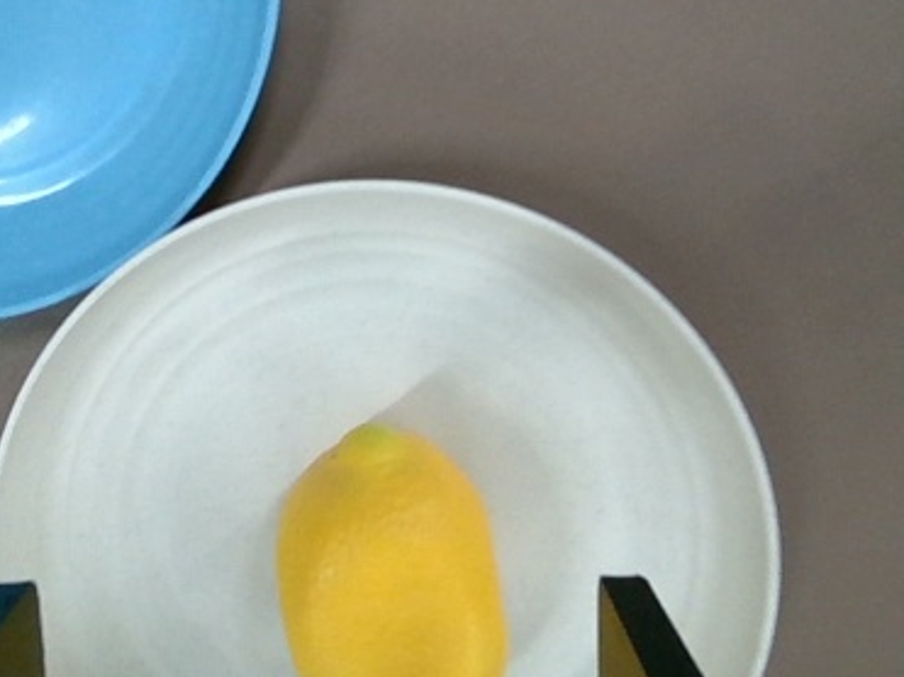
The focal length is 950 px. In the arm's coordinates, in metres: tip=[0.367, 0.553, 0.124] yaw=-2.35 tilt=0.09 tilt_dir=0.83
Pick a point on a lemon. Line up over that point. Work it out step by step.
Lemon: at (386, 563)
Spot straight below the gripper: (370, 434)
Error right in the picture ≈ 0.006 m
Error up in the picture ≈ -0.025 m
Picture right, in the arm's axes = (cos(yaw), sin(yaw)) = (cos(-2.35), sin(-2.35)) = (-0.703, -0.711)
Picture up, in the arm's axes = (-sin(yaw), cos(yaw)) = (0.711, -0.703)
Move = error right × picture right + error up × picture up = 0.006 × (-0.703, -0.711) + (-0.025) × (0.711, -0.703) = (-0.022, 0.013) m
Target = tip + move = (0.367, 0.553) + (-0.022, 0.013) = (0.345, 0.566) m
Distance to move = √((-0.022)² + 0.013²) = 0.026 m
Lined up to begin with (within 0.02 m)? 0.026 ≥ 0.02, so no
